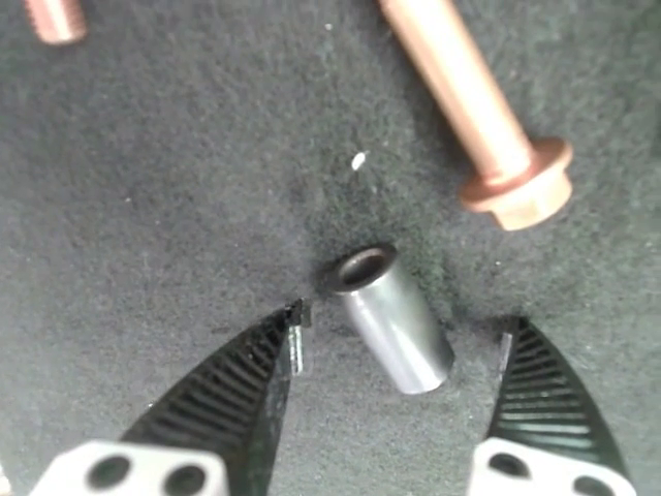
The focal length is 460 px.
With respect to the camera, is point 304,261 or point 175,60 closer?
point 175,60

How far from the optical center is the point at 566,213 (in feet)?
0.331

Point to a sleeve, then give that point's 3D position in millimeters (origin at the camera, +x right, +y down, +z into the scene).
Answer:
(398, 331), at (14, 21, 117)

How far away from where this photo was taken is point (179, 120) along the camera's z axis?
0.109 metres

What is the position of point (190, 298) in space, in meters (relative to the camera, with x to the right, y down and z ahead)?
(-0.047, 0.015, 0.143)

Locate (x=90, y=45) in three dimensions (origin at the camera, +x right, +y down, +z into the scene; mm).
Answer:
(-56, -45, 103)

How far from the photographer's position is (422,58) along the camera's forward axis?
0.275ft

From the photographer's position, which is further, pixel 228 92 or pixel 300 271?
pixel 300 271

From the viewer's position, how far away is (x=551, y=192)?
0.288 feet

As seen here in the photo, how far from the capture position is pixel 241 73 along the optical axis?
3.91 inches

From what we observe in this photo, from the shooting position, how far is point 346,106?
0.322 ft

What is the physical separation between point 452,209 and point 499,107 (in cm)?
2.7

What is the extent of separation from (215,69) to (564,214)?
81mm

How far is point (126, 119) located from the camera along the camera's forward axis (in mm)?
112

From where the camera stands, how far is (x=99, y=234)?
0.446 feet

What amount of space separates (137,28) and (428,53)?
61mm

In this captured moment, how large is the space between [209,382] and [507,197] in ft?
0.231

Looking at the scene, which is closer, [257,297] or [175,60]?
[175,60]
